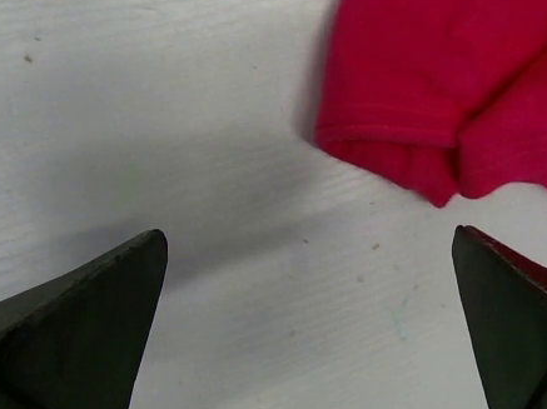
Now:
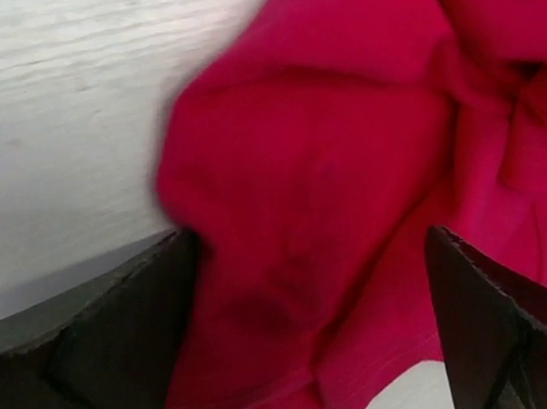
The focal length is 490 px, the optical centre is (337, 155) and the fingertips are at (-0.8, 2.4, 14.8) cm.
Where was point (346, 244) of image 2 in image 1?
[494, 57]
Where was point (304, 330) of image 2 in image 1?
[453, 100]
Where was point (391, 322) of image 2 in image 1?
[530, 112]
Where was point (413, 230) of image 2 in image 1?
out of view
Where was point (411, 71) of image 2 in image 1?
out of view
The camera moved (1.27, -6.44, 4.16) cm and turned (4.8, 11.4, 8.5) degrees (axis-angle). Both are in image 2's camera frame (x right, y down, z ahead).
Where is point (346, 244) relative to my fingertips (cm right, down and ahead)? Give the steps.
Match in image 1: (494, 57)
Lens distortion: small
Corrected for the turn = (494, 57) rotated by (-4.8, -11.4, -8.5) degrees = (378, 88)
Disparity in y = 88 - 244 = -156 px
Pixels from centre = 88 - 155 = -67 px
Depth = (focal length · move down - pixels from centre · move ahead) / disparity = (490 · (-6.44) - (-67) · 4.16) / (-156) = (-3155.6 - (-278.72)) / (-156) = -2876.88 / (-156) = 18.4 cm
Right of the camera = (x - centre x) · depth / focal length = (346 - 337) · 18.4 / 490 = 0.3 cm
Down from the camera = (y - centre y) · depth / focal length = (244 - 155) · 18.4 / 490 = 3.3 cm
From the fingertips = (right, down, depth) - fingertips = (0.3, 3.3, 18.4) - (-0.8, 2.4, 14.8) = (1.1, 0.9, 3.6) cm
Between the fingers? no
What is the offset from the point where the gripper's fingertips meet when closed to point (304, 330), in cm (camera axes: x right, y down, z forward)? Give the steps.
Match in image 1: (453, 100)
Lens distortion: small
Corrected for the turn = (453, 100) rotated by (-4.8, -11.4, -8.5) degrees = (347, 133)
Disparity in y = 133 - 330 = -197 px
Pixels from centre = 133 - 155 = -22 px
Depth = (focal length · move down - pixels from centre · move ahead) / disparity = (490 · (-6.44) - (-22) · 4.16) / (-197) = (-3155.6 - (-91.52)) / (-197) = -3064.08 / (-197) = 15.6 cm
Right of the camera = (x - centre x) · depth / focal length = (304 - 337) · 15.6 / 490 = -1.1 cm
Down from the camera = (y - centre y) · depth / focal length = (330 - 155) · 15.6 / 490 = 5.6 cm
From the fingertips = (right, down, depth) - fingertips = (-1.1, 5.6, 15.6) - (-0.8, 2.4, 14.8) = (-0.3, 3.2, 0.8) cm
Between the fingers? no
